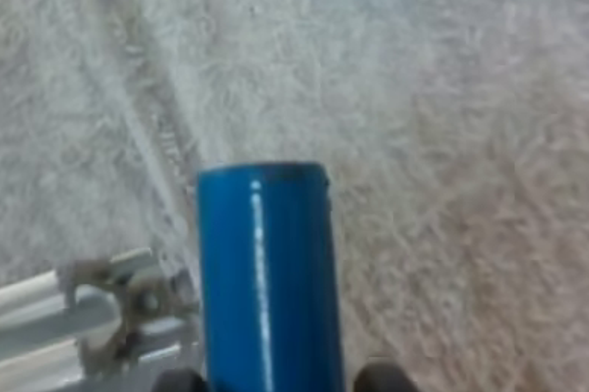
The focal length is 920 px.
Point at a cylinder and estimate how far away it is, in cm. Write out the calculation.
Position in the image: (275, 374)
Edges: (206, 338), (338, 331)
Apparent size = sqrt((338 - 206)^2 + (338 - 331)^2) = 132 px
True size ≈ 1.5 cm
Depth = focal length * true size / apparent size = 920 * 1.5 / 132 = 10.5 cm
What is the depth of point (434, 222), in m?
0.192
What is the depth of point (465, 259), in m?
0.190
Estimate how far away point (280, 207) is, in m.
0.101
